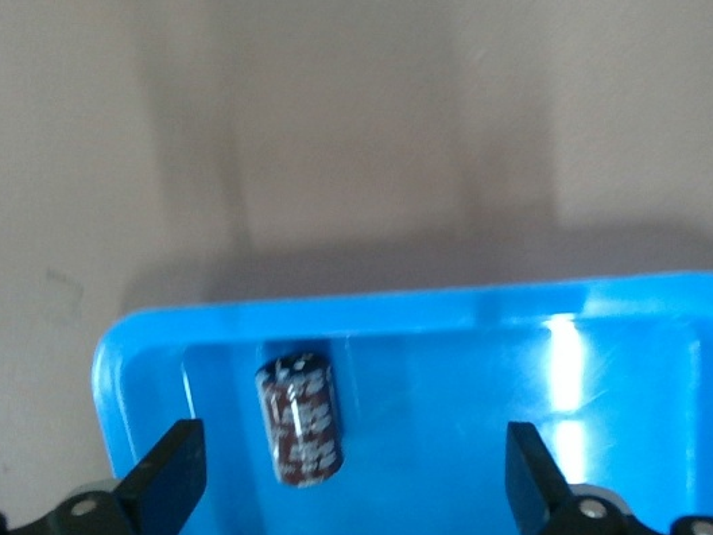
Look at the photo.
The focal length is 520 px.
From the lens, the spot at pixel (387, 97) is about 19.5cm away.
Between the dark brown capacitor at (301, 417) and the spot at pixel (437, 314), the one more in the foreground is the spot at pixel (437, 314).
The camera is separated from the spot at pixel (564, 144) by 18.5cm.
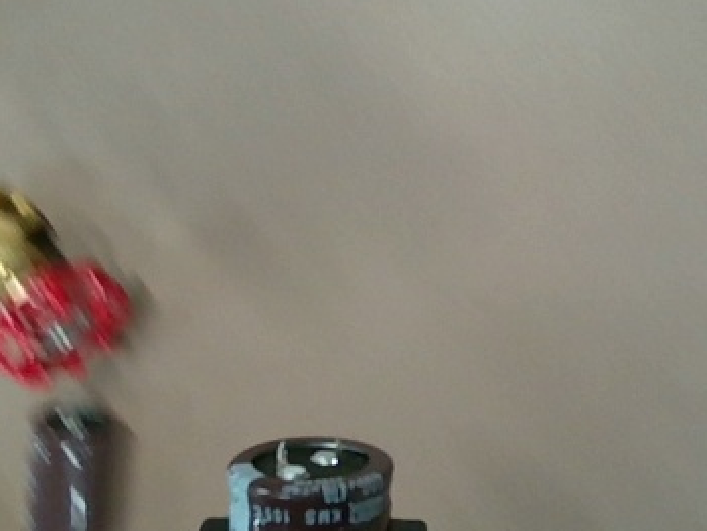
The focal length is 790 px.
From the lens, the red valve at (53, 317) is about 26.4cm away.
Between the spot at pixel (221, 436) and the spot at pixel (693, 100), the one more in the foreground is the spot at pixel (693, 100).
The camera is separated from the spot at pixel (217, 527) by 15.3cm.
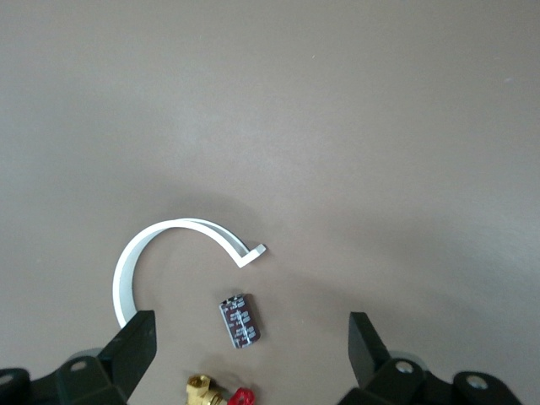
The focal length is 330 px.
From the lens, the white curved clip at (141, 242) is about 35.3cm away.
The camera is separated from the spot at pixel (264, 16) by 33.1cm.
